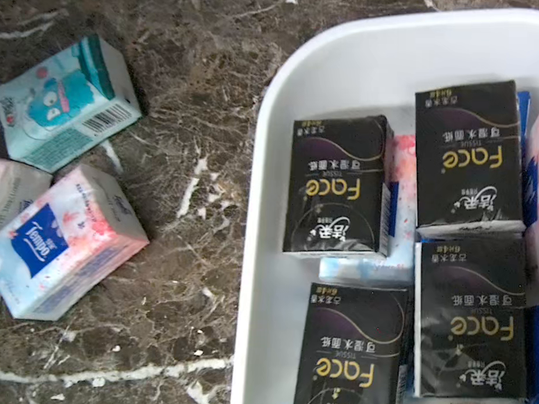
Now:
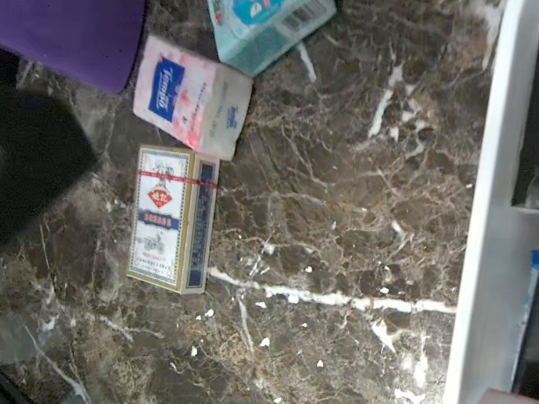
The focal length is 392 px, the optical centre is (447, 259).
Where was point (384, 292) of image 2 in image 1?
[198, 355]
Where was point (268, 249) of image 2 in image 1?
[68, 336]
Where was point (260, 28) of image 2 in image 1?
[59, 129]
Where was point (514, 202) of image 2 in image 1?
[284, 248]
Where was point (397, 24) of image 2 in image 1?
[201, 125]
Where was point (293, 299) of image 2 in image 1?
[98, 383]
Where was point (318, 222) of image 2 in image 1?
[126, 300]
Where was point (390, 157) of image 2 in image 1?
[199, 233]
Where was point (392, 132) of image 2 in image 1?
[200, 211]
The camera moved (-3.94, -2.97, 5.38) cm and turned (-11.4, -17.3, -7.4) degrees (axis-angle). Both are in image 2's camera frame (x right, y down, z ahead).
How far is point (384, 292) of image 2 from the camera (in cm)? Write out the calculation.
Match in image 1: (198, 355)
Lens distortion: small, but non-square pixels can throw off triangulation
Estimated depth ≈ 21.9 cm
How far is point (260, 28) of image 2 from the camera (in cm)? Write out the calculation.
Match in image 1: (59, 129)
Lens distortion: small, but non-square pixels can throw off triangulation
Estimated depth ≈ 22.0 cm
